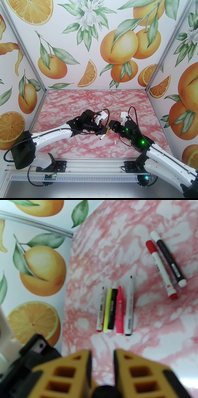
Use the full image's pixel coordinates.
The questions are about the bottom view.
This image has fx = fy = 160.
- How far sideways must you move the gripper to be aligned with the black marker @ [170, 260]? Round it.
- Maybe 0.12 m to the right.
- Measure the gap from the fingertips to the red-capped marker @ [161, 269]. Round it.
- 0.23 m from the fingertips.
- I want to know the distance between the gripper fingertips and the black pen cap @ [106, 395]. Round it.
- Around 0.04 m to the black pen cap @ [106, 395].
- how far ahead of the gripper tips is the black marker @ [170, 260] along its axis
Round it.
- About 0.20 m along the axis.
